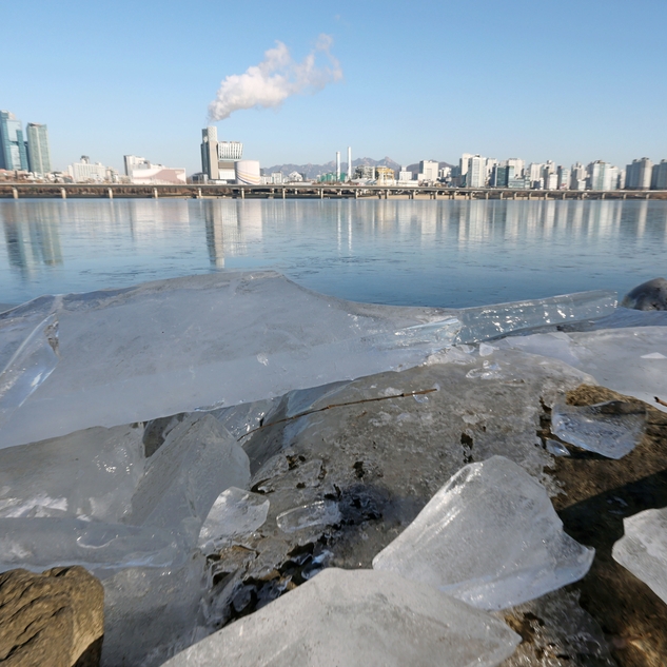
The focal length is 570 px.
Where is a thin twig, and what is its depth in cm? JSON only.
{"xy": [337, 406], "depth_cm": 75.8}
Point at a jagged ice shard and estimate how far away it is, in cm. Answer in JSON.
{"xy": [212, 348], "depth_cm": 76.5}
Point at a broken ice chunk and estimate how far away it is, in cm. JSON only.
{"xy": [18, 546], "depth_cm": 50.3}
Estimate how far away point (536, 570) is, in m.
0.475
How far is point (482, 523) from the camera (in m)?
0.509
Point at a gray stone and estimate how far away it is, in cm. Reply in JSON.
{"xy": [659, 297], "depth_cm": 146.3}
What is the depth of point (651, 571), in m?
0.462
